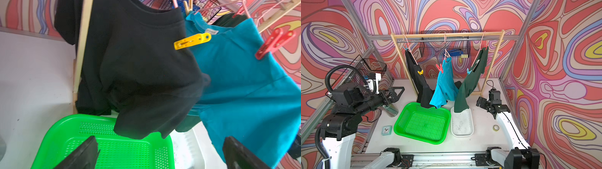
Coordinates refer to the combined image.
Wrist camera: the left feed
How far forward of the tool tip is the yellow clothespin near (192, 40), along the tool axis? Round it.

Around 12cm to go.

For this frame, decide whether the end effector is aligned with the yellow clothespin near (192, 40) to within 4cm.

No.

in gripper-cam coordinates, is the red-pink clothespin near (273, 43) an up move or a down move?

That's a move up.

For alignment with the red-pink clothespin near (273, 43), what lateral step should the arm take? Round it.

Something like 17cm to the right.

What forward distance along the gripper's pointing direction separates the fingertips from the red-pink clothespin near (273, 43)? Round it.

About 13cm along the axis.

